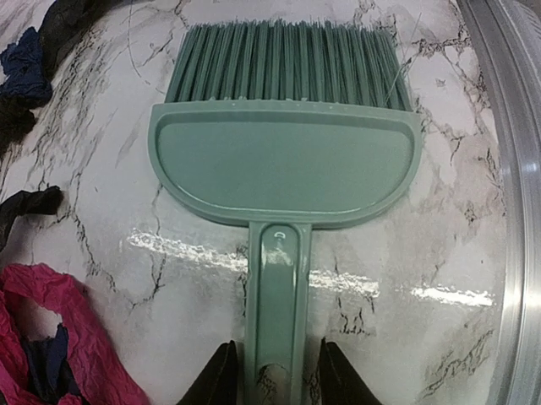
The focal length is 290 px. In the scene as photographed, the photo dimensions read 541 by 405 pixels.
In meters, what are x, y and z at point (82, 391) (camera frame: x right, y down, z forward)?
(-0.074, 0.070, 0.076)

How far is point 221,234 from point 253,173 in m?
0.027

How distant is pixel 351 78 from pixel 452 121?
0.188 ft

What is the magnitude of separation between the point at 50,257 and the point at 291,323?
0.117m

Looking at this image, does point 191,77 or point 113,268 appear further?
point 191,77

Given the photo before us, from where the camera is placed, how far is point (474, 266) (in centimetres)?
10.3

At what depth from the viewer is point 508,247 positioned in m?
0.105

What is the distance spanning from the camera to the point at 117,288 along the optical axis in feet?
0.340

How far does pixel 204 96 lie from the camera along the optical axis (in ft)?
0.406

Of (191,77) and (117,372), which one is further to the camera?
(191,77)

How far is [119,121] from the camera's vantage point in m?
0.126

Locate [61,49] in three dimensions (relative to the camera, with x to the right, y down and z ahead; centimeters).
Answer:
(-15.3, -11.3, 14.1)

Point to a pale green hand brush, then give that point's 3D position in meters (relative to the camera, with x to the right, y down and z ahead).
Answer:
(287, 160), at (0.005, -0.019, 0.111)

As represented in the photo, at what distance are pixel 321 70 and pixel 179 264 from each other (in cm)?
10.9

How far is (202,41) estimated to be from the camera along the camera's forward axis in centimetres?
13.6

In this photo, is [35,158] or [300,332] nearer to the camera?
[300,332]

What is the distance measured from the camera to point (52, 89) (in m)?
0.137

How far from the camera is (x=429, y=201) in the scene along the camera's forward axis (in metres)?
0.111
